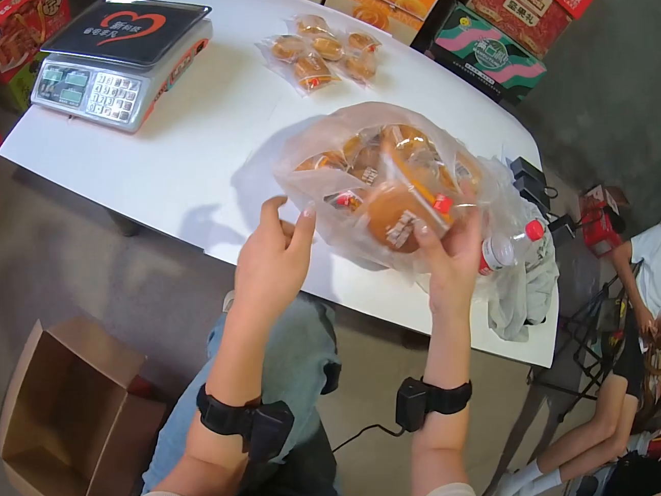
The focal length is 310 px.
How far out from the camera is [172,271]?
843 mm

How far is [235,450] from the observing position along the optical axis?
0.263 meters

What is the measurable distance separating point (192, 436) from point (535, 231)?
1.784 ft

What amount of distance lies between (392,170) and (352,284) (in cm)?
27.0

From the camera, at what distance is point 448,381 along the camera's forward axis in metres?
0.321

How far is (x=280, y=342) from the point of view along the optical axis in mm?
339

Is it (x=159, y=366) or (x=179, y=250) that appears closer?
(x=159, y=366)

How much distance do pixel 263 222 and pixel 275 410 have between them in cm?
18.5

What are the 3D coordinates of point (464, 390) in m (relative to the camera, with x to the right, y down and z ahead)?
(0.163, 0.169, 0.323)

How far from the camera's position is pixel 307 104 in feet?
2.042

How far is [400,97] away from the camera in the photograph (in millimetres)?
729

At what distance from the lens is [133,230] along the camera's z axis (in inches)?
32.94

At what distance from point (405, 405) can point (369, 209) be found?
0.725 ft

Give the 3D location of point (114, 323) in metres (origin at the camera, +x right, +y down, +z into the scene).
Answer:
(-0.600, 0.226, 0.716)

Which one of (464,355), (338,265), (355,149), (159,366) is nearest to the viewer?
(464,355)

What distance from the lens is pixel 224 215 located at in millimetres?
486

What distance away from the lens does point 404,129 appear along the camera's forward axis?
1.480 feet

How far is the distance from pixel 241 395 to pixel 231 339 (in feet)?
0.187

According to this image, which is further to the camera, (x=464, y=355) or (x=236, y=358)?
(x=464, y=355)

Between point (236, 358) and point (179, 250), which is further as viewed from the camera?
point (179, 250)

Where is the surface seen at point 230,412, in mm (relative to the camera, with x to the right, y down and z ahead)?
(-91, 159, 260)

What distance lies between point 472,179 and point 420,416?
13.69 inches

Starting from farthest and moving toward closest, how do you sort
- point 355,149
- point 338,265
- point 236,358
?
point 338,265
point 355,149
point 236,358
